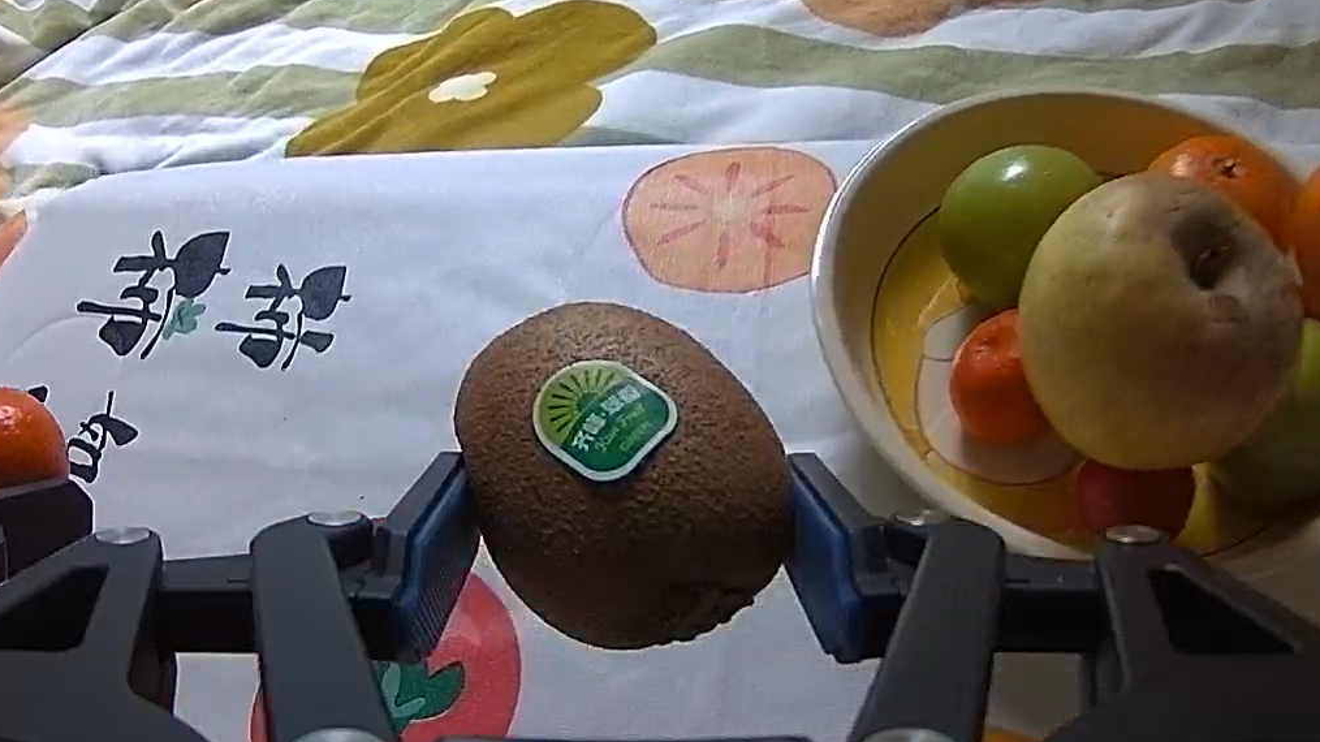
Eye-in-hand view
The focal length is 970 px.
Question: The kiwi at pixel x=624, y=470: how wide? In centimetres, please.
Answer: roughly 4.1 centimetres

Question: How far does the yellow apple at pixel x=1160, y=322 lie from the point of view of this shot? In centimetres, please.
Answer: Approximately 18.6 centimetres.

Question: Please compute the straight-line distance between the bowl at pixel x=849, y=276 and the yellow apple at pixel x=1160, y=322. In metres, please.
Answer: Roughly 0.120 metres.

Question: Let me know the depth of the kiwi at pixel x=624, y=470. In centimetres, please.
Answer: Approximately 12.0 centimetres.

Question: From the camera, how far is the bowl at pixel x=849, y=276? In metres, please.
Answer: The depth is 0.297 metres.

